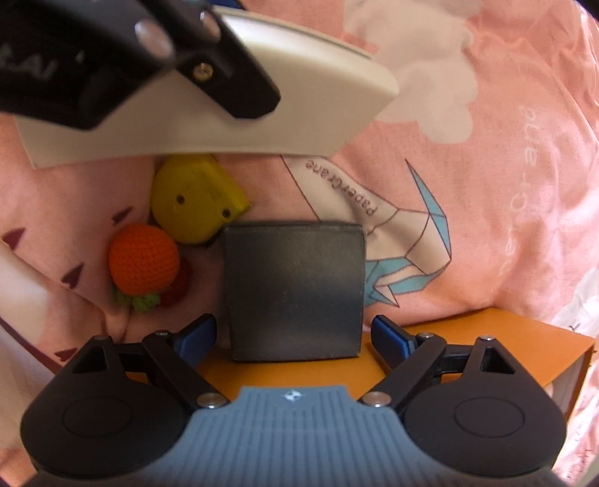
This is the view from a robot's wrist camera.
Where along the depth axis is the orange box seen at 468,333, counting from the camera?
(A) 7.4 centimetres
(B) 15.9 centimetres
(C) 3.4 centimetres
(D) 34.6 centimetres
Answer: B
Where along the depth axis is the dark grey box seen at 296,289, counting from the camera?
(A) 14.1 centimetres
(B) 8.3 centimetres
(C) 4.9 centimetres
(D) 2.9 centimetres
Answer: A
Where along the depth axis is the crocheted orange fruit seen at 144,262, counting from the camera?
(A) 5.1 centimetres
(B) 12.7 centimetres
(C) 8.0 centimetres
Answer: B
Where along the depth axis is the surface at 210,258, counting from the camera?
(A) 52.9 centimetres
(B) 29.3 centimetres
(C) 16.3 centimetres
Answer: C
